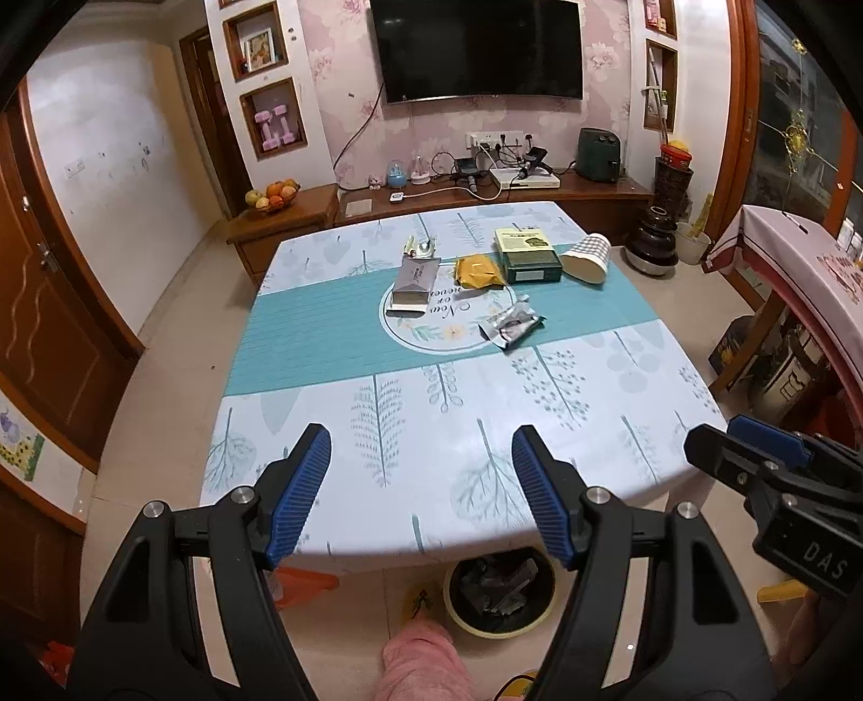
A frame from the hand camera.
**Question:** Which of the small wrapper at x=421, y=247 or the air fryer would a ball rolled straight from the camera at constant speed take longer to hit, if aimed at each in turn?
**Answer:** the air fryer

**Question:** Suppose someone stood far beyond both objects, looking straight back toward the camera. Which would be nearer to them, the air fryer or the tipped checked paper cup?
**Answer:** the air fryer

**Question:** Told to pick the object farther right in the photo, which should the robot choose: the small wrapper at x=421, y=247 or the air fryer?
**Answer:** the air fryer

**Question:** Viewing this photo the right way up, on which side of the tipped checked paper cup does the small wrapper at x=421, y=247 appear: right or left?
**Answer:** left

